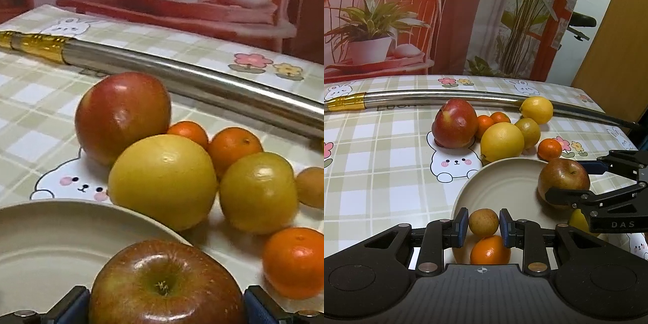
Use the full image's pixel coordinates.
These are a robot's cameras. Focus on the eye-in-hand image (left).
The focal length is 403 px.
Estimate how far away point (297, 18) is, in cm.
55.6
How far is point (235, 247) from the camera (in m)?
0.227
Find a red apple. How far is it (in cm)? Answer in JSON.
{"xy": [167, 318], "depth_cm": 11.7}
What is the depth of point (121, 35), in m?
0.460
